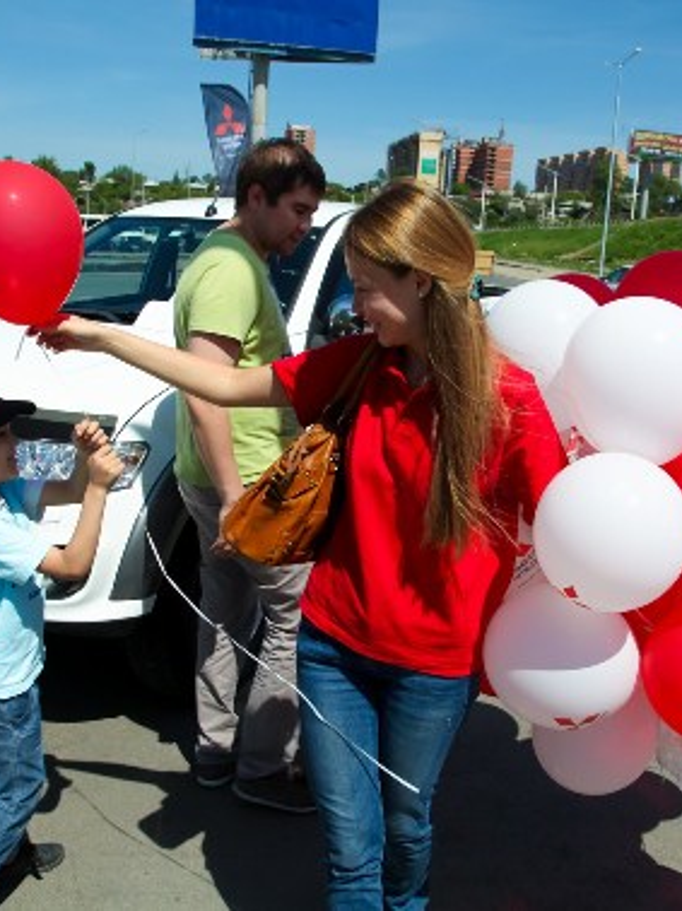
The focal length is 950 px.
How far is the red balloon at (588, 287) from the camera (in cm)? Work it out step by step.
Opposite edges: (559, 274), (609, 301)
Actual span ≈ 15.6 cm
Span in pixels = √((609 − 559)² + (301 − 274)²) = 57 px
Distance = focal length × actual span ÷ span in pixels = 950 × 15.6 ÷ 57 = 260.0 cm
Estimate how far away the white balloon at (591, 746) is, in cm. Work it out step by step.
Opposite edges: (540, 767), (658, 719)
Actual span ≈ 29.7 cm
Span in pixels = √((658 − 540)² + (767 − 719)²) = 127 px
Distance = focal length × actual span ÷ span in pixels = 950 × 29.7 ÷ 127 = 222.2 cm
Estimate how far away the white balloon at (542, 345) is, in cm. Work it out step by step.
Opposite edges: (564, 282), (564, 439)
Actual span ≈ 37.7 cm
Span in pixels = 439 − 282 = 157 px
Distance = focal length × actual span ÷ span in pixels = 950 × 37.7 ÷ 157 = 228.1 cm
